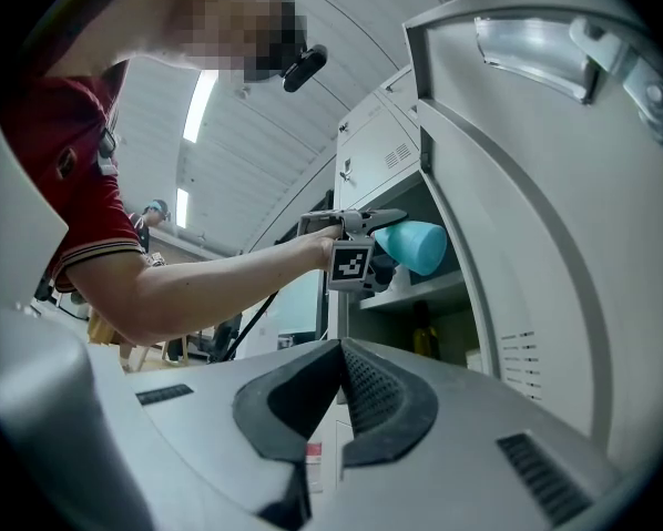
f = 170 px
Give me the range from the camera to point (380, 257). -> 0.9 ft.
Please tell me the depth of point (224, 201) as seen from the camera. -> 9.0 ft.
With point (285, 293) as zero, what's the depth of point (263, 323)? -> -3.5 ft.
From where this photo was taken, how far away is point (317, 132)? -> 5.9 ft.
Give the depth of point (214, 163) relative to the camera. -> 6.8 ft.
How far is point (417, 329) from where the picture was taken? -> 1.2 ft.
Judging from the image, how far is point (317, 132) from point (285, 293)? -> 7.4 ft.
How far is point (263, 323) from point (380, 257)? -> 4.5 ft.
